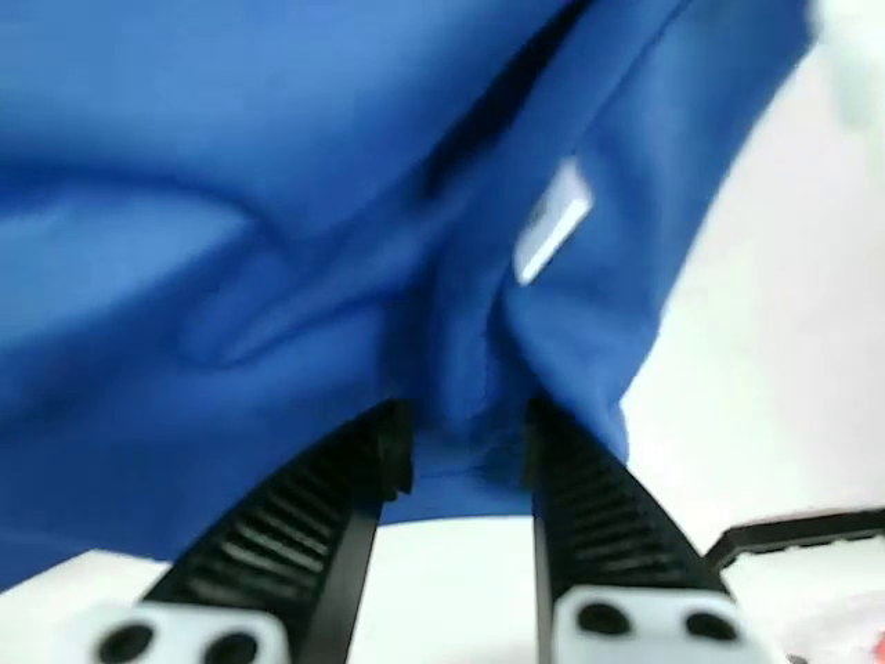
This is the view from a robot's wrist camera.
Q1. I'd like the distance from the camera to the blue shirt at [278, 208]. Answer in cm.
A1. 11.6 centimetres.

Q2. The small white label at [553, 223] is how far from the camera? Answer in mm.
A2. 123 millimetres.

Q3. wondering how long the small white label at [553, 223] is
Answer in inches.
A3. 1.0 inches.

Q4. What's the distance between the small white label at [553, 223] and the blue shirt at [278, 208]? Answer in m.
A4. 0.053 metres.

